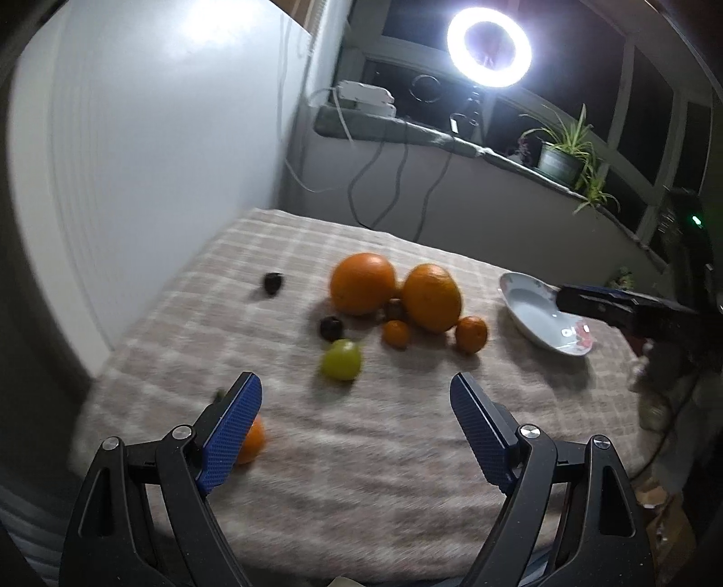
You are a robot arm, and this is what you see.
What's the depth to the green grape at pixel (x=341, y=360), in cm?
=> 21.6
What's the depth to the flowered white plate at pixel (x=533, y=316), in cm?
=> 36.5
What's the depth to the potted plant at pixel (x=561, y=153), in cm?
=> 58.1
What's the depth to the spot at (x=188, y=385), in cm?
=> 18.5
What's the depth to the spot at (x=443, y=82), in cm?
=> 105.4
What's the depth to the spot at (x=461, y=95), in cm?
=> 107.6
